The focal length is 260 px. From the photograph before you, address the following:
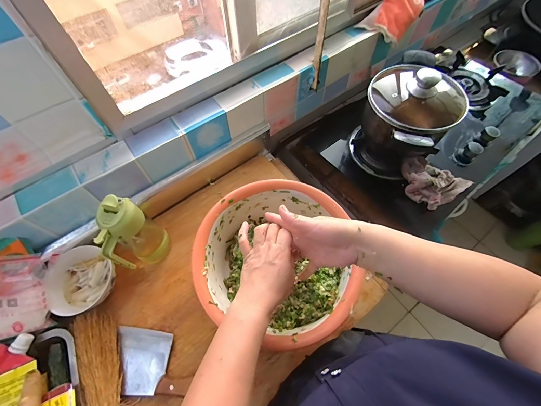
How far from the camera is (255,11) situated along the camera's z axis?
0.50m

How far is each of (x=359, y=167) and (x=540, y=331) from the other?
523mm

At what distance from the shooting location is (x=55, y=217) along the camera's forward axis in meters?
0.48

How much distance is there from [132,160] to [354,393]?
48.6 centimetres

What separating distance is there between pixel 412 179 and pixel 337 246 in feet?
1.37

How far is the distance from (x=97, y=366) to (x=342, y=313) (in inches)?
16.27

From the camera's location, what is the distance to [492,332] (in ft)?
1.00

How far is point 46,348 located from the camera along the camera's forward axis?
17.31 inches

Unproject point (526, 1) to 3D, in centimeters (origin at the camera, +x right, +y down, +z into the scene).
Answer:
(109.8, -86.6, 111.0)

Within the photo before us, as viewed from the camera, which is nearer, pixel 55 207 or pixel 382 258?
pixel 382 258

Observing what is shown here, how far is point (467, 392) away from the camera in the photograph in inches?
7.88

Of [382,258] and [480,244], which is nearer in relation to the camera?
[382,258]

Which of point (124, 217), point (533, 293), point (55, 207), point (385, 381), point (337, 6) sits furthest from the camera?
point (337, 6)

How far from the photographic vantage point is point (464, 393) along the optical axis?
20.0 centimetres

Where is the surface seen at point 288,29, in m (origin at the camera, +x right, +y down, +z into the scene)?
(0.039, -0.380, 0.568)

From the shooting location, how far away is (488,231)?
4.869 ft

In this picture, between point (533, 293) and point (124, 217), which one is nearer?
point (533, 293)

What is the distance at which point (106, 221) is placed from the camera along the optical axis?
1.340 feet

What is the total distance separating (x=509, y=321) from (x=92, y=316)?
61.6cm

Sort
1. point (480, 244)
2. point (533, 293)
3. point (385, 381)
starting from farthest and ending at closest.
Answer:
1. point (480, 244)
2. point (533, 293)
3. point (385, 381)

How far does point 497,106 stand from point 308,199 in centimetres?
184.4

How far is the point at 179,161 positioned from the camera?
1.825ft

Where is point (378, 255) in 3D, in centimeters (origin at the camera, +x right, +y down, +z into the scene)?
(13.7, 6.6, 32.9)
